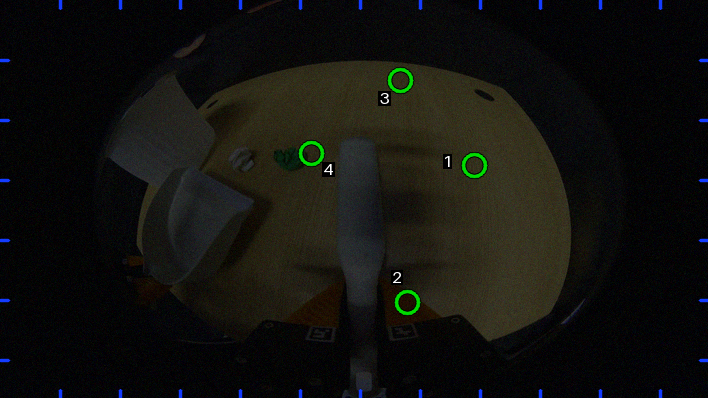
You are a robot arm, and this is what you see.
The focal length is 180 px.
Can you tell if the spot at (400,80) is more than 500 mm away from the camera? No.
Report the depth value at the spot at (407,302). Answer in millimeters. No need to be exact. Estimated at 98 mm.
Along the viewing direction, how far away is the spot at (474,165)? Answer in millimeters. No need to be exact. Maybe 197 mm.
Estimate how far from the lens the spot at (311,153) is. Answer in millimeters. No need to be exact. The spot at (311,153) sits about 222 mm away.
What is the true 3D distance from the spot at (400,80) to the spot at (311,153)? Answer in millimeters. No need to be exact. 261 mm
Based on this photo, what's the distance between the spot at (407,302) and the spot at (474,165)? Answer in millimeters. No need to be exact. Approximately 210 mm.
